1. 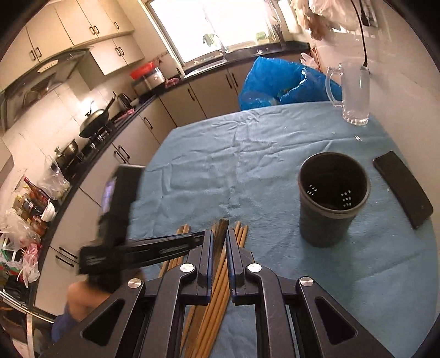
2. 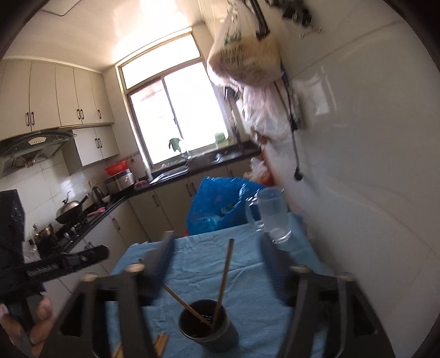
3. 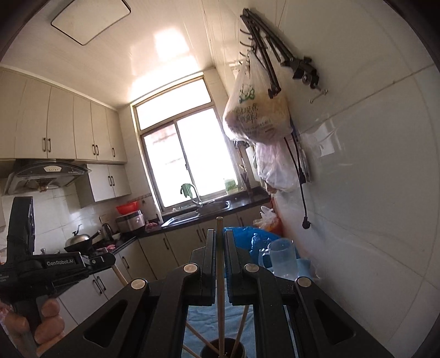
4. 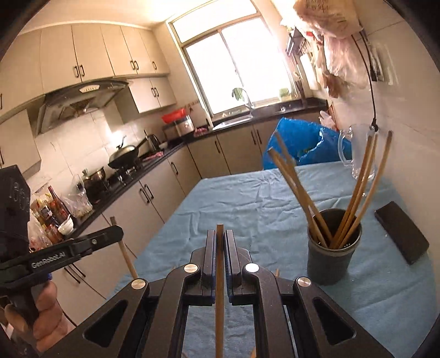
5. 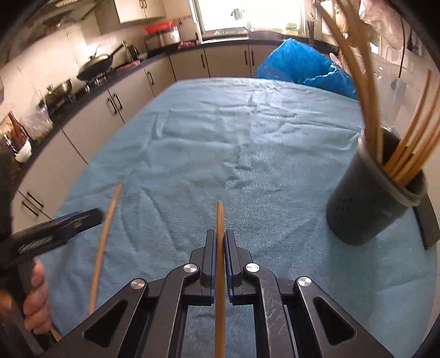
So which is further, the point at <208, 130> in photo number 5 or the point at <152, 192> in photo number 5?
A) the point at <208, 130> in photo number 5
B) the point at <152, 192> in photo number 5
A) the point at <208, 130> in photo number 5
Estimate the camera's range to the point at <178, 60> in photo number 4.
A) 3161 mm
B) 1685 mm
B) 1685 mm
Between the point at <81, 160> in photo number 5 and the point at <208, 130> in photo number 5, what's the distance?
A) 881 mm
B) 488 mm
A) 881 mm
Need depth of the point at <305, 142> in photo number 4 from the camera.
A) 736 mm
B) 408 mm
A) 736 mm
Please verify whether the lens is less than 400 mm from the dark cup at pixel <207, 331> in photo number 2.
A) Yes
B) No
A) Yes
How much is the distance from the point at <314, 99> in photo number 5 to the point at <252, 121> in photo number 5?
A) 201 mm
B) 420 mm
A) 201 mm
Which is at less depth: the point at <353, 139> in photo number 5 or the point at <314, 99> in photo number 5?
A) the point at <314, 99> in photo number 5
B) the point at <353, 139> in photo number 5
B) the point at <353, 139> in photo number 5
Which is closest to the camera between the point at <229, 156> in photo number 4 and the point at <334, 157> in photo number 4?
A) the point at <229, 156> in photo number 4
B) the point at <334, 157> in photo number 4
B) the point at <334, 157> in photo number 4
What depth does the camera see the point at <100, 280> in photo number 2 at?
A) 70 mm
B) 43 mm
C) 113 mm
A) 70 mm
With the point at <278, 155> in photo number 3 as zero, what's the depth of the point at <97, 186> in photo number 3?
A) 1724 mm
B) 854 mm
B) 854 mm
